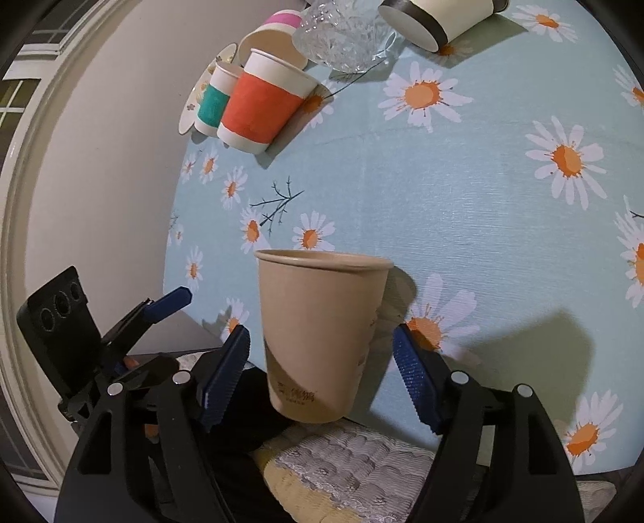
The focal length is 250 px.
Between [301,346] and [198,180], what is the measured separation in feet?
1.142

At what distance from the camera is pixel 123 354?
0.167 meters

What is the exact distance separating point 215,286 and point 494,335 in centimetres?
27.1

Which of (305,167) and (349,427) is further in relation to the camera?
(349,427)

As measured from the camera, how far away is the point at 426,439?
11.1 centimetres

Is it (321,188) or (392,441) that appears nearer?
(321,188)

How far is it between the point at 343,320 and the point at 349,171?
0.353 feet

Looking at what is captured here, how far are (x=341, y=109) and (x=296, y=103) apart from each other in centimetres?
4.2

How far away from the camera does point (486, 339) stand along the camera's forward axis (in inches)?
3.95

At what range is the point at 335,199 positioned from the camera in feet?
0.555

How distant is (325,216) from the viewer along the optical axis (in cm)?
17.3

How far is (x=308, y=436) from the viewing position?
37.7 cm

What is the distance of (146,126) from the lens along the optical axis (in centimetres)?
51.2

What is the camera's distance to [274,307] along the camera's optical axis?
0.108 meters

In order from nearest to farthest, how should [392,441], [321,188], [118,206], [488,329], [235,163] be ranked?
[488,329] → [321,188] → [235,163] → [392,441] → [118,206]

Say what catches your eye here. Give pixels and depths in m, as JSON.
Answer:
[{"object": "cup", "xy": [318, 334], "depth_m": 0.102}]

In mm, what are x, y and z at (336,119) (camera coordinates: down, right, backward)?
(-119, 14, -173)

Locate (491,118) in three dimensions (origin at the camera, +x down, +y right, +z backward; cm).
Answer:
(-8.7, 10.1, -9.8)
